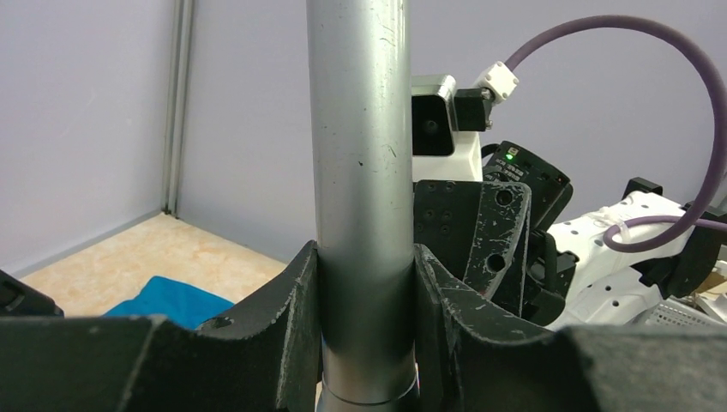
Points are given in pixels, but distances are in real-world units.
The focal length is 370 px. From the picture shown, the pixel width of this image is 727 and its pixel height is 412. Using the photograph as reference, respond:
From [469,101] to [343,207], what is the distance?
4.80 inches

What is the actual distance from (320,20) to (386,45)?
0.068ft

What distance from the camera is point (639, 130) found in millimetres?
617

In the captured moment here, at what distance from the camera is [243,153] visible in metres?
0.81

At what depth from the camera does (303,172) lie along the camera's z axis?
0.79 m

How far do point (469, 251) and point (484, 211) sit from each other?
0.03m

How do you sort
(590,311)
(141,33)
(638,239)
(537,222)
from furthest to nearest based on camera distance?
(141,33) → (590,311) → (638,239) → (537,222)

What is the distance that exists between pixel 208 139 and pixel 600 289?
30.74 inches

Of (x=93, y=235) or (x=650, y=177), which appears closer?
(x=650, y=177)

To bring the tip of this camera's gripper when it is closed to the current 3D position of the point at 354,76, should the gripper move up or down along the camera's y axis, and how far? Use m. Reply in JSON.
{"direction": "up", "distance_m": 0.057}

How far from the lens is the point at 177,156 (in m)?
0.84

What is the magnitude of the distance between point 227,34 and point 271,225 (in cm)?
40.8

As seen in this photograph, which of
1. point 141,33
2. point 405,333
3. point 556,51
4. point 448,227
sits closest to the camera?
point 405,333

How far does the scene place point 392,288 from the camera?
0.12m

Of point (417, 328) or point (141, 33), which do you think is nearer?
point (417, 328)

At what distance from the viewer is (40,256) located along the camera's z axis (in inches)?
24.74

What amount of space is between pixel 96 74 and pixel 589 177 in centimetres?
87.2

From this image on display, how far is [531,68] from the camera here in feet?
2.05

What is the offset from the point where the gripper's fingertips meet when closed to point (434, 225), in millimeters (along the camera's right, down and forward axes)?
(36, -9, 56)

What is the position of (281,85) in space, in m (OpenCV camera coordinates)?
(-0.175, -0.240, 0.737)

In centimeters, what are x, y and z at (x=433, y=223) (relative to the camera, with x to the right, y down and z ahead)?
(3.5, 1.0, 20.5)

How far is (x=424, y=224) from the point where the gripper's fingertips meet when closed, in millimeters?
67

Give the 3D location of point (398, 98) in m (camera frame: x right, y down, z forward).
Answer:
(0.009, -0.033, 0.113)

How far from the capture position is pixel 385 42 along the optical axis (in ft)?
0.35

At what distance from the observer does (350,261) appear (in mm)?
115

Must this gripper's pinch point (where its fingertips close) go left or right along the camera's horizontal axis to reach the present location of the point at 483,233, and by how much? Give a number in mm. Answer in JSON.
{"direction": "right", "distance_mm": 54}

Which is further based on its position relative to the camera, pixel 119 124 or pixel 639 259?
pixel 119 124
